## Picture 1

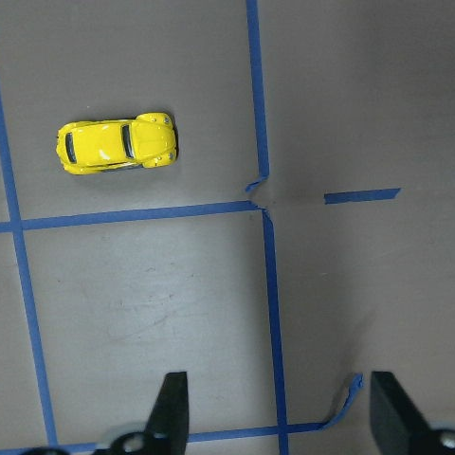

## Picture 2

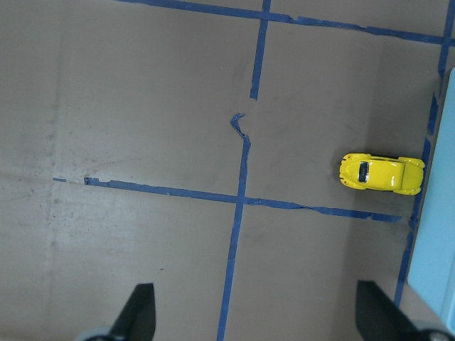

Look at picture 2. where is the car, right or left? Right.
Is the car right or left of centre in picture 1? Left.
